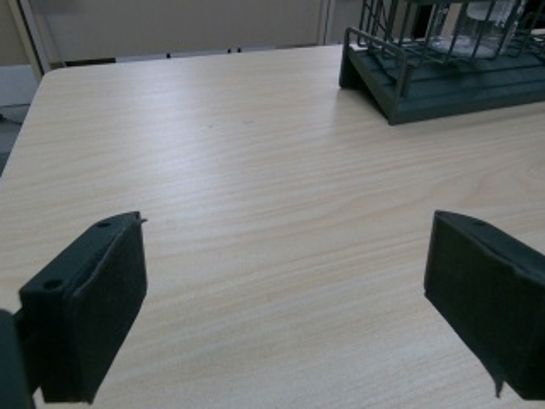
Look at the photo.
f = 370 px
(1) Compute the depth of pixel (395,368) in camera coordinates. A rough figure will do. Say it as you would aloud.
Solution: One hundred fifty-two millimetres.
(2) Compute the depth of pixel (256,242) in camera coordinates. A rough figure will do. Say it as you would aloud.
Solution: Two hundred six millimetres.
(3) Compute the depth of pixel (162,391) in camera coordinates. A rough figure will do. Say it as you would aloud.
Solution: One hundred forty-one millimetres.
